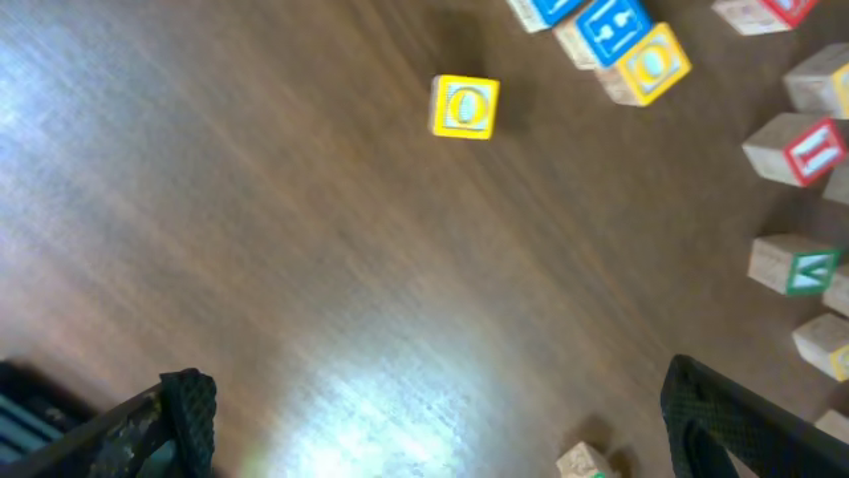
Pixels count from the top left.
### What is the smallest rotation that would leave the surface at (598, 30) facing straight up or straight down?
2 degrees

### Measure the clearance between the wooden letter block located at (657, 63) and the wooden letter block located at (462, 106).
0.062 meters

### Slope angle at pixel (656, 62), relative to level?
1 degree

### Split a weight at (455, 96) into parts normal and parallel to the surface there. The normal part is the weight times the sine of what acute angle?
87 degrees

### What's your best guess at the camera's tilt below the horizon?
70 degrees

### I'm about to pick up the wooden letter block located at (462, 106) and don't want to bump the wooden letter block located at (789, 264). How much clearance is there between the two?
0.210 meters

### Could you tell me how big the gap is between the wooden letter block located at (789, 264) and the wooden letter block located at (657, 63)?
0.140 meters

